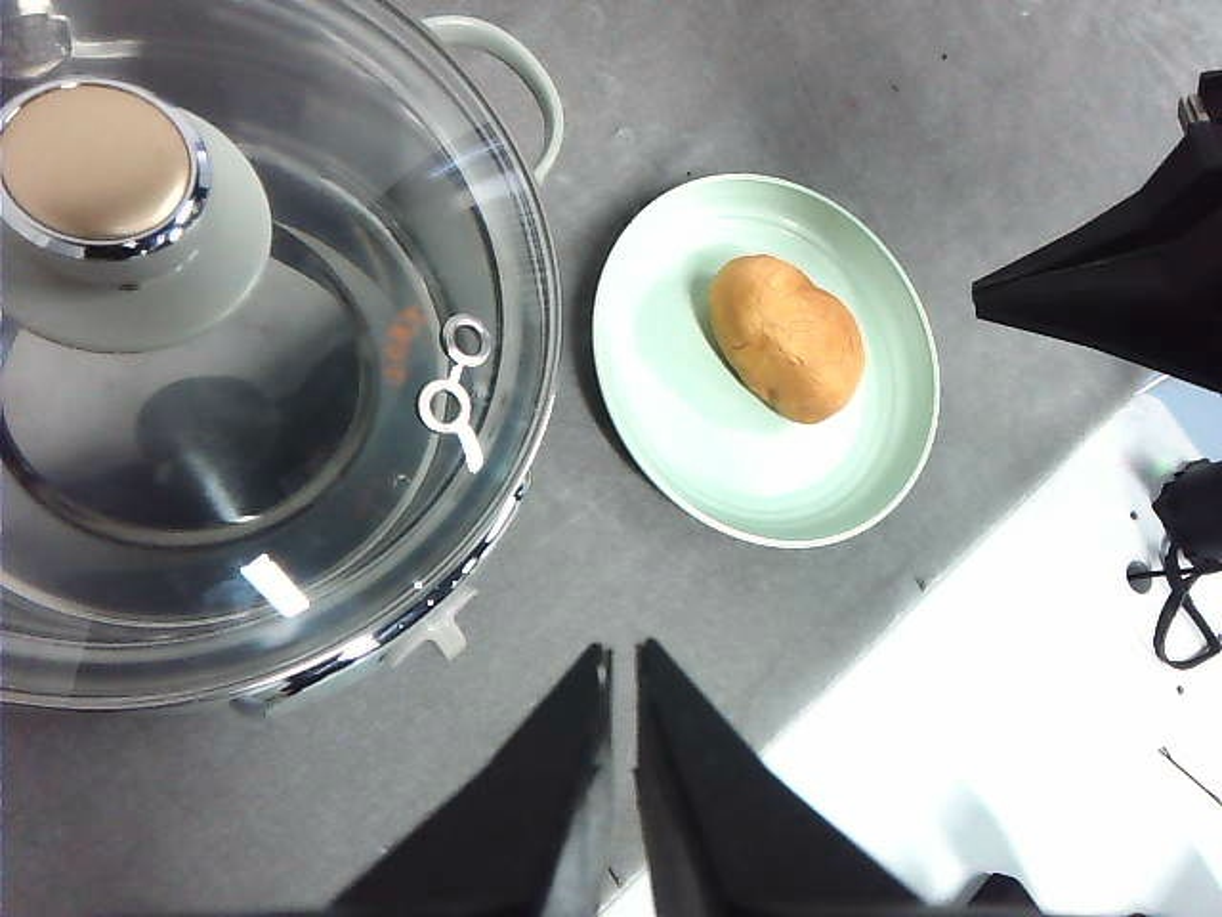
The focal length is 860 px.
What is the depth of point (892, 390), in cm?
49.3
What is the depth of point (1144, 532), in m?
0.54
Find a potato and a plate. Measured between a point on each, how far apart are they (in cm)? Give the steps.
Potato: pixel (787, 335), depth ≈ 43.7 cm
Plate: pixel (774, 482), depth ≈ 46.0 cm
Offset in the image plane ≈ 7.5 cm
Depth offset = 46.0 − 43.7 = 2.3 cm
Straight-line distance = √(offset in the image plane² + depth offset²) = √(7.5² + 2.3²) = 7.8 cm
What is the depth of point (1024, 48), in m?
0.60
